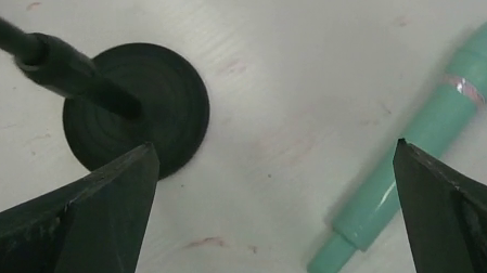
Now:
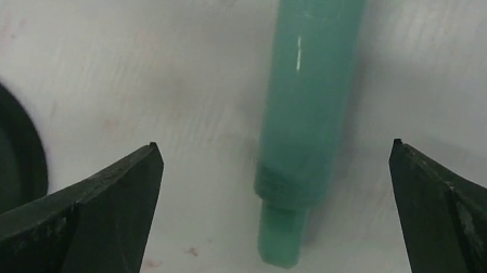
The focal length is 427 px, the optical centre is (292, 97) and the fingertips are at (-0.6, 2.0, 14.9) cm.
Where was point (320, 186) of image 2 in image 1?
[373, 236]
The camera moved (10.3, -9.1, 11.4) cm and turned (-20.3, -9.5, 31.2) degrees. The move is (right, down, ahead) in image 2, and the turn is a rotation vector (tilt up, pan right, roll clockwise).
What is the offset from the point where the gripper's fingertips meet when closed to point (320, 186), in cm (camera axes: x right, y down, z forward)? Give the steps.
Same point in image 1: (373, 236)
Lens distortion: small
Corrected for the turn = (373, 236) rotated by (20.3, 9.5, -31.2) degrees = (465, 8)
Parallax in y = 8 − 186 = -178 px
Pixels from centre = 8 − 97 = -89 px
Depth = (focal length × move down − pixels from centre × move ahead) / parallax = (427 × (-9.1) − (-89) × 11.4) / (-178) = (-3885.7 − (-1014.6)) / (-178) = -2871.1 / (-178) = 16.1 cm
Right of the camera = (x − centre x) × depth / focal length = (320 − 292) × 16.1 / 427 = 1.1 cm
Down from the camera = (y − centre y) × depth / focal length = (186 − 97) × 16.1 / 427 = 3.4 cm
From the fingertips = (right, down, depth) − fingertips = (1.1, 3.4, 16.1) − (-0.6, 2.0, 14.9) = (1.7, 1.4, 1.2) cm
Between the fingers? no
